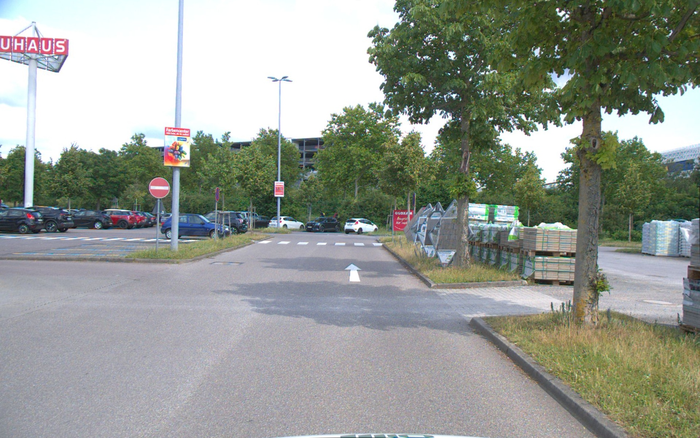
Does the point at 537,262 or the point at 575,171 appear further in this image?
the point at 575,171

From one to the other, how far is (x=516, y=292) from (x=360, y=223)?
43.9 metres

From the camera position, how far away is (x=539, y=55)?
7.48m

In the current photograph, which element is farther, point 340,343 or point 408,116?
point 408,116

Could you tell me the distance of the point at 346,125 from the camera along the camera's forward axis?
75.5 metres

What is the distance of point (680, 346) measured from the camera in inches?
229

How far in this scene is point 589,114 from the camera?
275 inches

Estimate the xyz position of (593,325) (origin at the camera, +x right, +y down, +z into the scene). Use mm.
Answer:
(2712, 1198, 6715)

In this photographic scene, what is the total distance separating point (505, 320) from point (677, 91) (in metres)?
4.11

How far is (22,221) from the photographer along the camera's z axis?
35.2 meters

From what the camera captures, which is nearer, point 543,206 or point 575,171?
point 543,206

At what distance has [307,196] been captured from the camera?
2450 inches

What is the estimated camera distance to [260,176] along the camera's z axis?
34990mm

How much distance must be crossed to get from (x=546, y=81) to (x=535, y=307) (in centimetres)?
352

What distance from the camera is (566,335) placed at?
250 inches

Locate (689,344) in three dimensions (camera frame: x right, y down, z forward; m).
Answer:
(3.19, 1.18, 5.63)

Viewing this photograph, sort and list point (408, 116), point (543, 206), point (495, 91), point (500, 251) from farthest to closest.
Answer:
point (543, 206) → point (500, 251) → point (408, 116) → point (495, 91)

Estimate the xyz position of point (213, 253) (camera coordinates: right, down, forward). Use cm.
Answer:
(-505, 127, 2088)

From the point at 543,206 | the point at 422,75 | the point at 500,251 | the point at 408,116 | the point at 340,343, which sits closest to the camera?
the point at 340,343

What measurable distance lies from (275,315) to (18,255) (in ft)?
47.7

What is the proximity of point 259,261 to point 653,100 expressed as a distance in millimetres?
13201

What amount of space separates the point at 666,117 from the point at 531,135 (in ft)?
27.1

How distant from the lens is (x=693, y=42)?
6238 millimetres
